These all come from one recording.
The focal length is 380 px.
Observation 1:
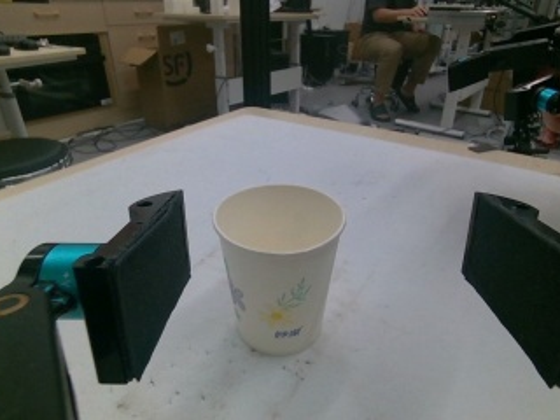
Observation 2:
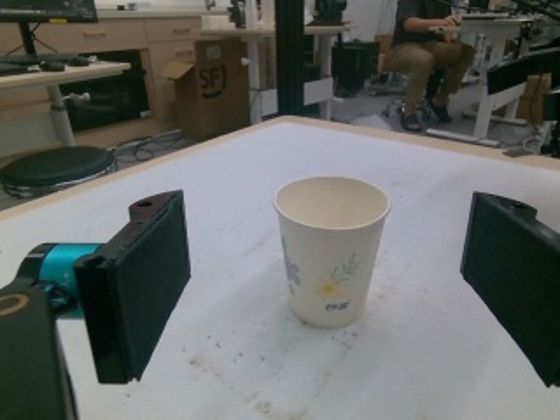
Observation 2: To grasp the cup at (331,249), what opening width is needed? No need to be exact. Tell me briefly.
5 centimetres
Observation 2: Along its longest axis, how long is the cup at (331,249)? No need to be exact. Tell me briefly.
Approximately 10 centimetres.
